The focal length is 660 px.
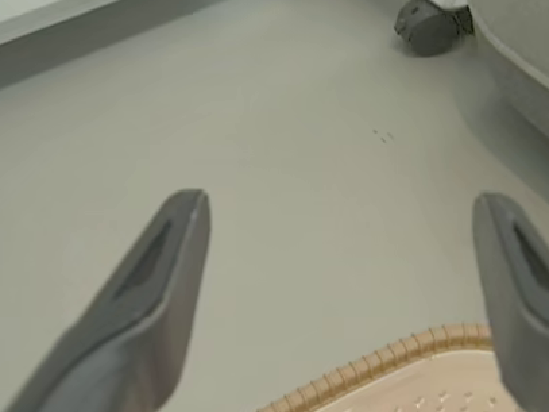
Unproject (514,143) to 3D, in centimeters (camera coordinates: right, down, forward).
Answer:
(21.4, -5.5, 57.4)

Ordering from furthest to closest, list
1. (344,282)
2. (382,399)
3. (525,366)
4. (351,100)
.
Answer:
1. (351,100)
2. (344,282)
3. (382,399)
4. (525,366)

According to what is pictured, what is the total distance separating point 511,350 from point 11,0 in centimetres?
57.7

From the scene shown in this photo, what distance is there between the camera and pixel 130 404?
7.8cm

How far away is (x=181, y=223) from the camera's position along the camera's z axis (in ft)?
0.327

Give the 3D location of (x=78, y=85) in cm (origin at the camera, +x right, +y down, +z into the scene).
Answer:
(-18.4, -11.4, 63.7)

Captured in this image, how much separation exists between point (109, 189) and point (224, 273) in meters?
0.129

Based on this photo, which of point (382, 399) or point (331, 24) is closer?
point (382, 399)

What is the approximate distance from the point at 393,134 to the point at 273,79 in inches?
5.17

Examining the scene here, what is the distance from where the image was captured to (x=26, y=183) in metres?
0.565

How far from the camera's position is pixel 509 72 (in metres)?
0.491

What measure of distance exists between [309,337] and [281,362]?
0.091 ft

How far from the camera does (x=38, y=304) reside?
0.495m

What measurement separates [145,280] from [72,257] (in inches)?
17.72

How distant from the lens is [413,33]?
0.624 meters

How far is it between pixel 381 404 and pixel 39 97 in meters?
0.454

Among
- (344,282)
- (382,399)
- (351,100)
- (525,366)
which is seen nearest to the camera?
(525,366)

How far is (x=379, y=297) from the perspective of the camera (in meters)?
0.486

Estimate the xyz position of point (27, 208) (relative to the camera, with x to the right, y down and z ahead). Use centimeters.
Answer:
(-19.8, 0.2, 54.9)

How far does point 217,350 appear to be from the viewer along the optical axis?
0.467 metres

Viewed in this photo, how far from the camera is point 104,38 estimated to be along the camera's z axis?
2.230 feet

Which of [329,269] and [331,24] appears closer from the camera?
[329,269]
